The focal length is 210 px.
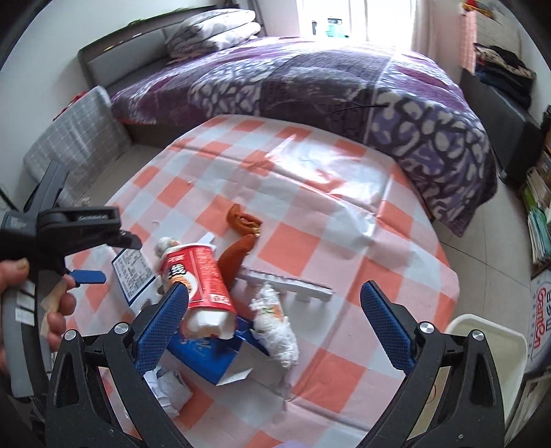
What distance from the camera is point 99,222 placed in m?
0.14

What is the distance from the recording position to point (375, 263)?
0.722ft

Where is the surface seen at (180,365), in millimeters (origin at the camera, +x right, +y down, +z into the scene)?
(-104, 154, 179)

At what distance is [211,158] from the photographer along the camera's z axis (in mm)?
361

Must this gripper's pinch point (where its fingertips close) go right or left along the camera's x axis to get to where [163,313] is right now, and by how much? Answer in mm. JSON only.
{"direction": "left", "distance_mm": 51}

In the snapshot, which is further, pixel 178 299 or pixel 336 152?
pixel 336 152

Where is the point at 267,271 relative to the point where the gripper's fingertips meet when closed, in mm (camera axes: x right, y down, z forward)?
(-11, 15, 108)

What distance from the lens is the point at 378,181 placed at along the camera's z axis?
0.983 ft

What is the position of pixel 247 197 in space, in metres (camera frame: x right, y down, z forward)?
(-0.041, -0.039, 0.303)

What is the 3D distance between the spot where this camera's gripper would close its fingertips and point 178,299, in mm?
61

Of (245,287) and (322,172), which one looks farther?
(322,172)

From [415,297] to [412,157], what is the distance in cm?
27.6

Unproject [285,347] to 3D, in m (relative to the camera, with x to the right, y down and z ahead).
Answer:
(0.008, 0.104, 0.159)

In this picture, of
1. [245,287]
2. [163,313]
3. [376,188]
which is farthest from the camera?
[376,188]

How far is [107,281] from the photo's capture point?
9.77 inches

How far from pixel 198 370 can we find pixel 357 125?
1.502 feet

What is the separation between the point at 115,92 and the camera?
100.4 cm

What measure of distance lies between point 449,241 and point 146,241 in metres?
0.75

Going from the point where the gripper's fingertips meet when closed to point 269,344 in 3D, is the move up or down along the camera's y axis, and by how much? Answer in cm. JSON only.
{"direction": "down", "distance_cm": 6.5}

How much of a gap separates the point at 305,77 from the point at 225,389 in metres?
0.56

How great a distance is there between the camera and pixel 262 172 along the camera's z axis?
317mm

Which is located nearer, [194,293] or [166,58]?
[194,293]

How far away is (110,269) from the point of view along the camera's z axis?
260 mm

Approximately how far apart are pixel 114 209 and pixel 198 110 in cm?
55.4

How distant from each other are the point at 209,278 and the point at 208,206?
16.1 cm

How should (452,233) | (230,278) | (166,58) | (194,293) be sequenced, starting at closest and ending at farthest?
(194,293), (230,278), (452,233), (166,58)

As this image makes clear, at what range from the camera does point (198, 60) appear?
980mm
